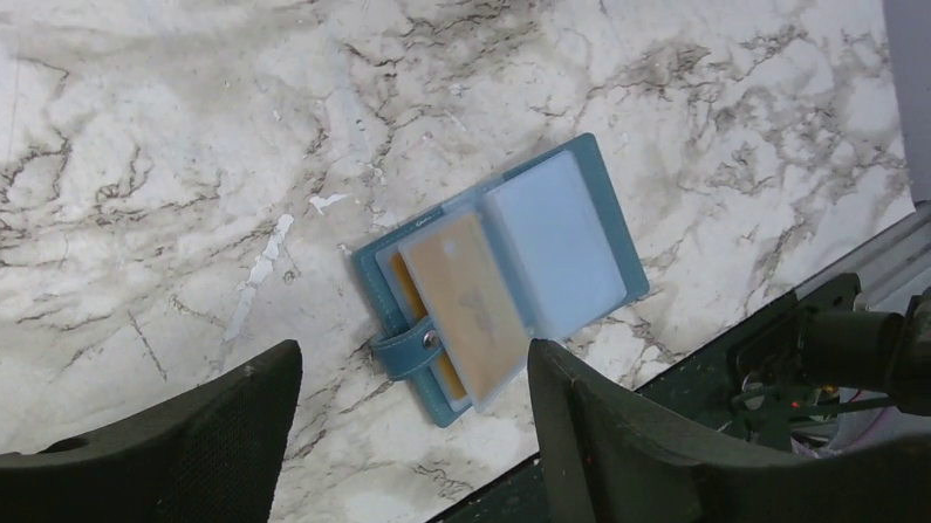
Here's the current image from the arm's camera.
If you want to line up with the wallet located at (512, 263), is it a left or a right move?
right

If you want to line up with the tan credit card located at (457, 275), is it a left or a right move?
right

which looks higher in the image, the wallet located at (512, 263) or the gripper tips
the wallet located at (512, 263)

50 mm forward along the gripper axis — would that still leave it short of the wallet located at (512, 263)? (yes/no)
yes

